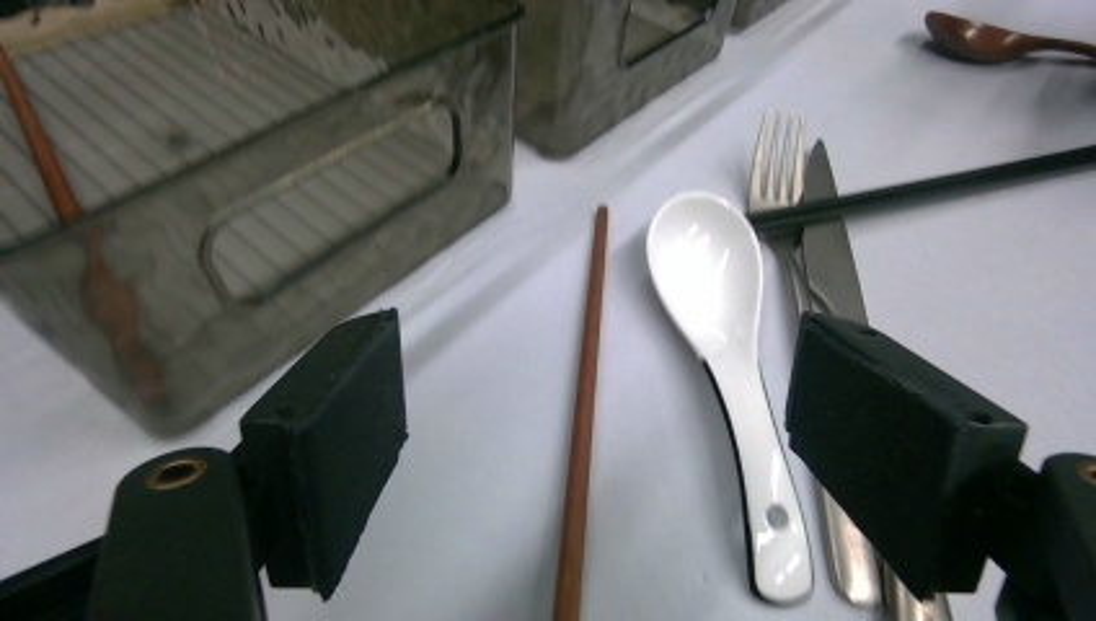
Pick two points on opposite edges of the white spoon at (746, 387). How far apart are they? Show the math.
True size ≈ 13.1 cm
Endpoints: (684, 196), (811, 587)
Apparent size = √((811 - 684)² + (587 - 196)²) = 411 px
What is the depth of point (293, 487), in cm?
6.7
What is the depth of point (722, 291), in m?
0.194
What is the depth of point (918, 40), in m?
0.356
